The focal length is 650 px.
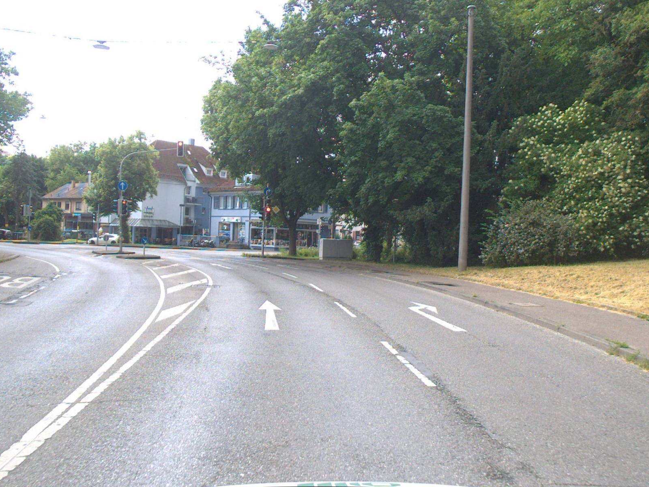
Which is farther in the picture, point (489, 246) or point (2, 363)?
point (489, 246)

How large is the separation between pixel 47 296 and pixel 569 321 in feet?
39.0

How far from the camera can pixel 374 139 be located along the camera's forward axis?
95.5ft

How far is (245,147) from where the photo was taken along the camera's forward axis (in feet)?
111

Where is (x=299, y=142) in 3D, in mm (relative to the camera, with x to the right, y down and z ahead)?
(-1280, -4870, 33095)

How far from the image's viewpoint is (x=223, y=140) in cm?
3558

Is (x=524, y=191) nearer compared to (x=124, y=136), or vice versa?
(x=524, y=191)

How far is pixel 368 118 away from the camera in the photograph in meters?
32.3

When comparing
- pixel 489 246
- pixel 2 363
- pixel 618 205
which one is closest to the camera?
pixel 2 363

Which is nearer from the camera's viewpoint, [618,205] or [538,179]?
[618,205]

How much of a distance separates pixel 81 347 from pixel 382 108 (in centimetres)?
2055

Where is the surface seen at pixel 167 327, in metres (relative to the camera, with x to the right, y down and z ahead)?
(-2.59, 1.32, 10.79)

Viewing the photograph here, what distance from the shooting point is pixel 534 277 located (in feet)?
65.0

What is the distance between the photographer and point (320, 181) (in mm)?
36526

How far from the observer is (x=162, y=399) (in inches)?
240

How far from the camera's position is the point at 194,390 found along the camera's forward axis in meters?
6.42

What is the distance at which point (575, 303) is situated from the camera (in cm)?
1472

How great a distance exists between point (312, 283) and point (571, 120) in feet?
45.2

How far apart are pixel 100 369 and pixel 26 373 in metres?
0.80

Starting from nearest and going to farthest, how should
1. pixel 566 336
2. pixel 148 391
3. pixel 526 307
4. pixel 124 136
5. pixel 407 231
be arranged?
1. pixel 148 391
2. pixel 566 336
3. pixel 526 307
4. pixel 407 231
5. pixel 124 136

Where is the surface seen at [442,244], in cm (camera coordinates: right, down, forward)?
(524, 3, 2909)

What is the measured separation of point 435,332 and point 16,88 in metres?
46.3

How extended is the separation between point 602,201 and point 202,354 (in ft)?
67.3
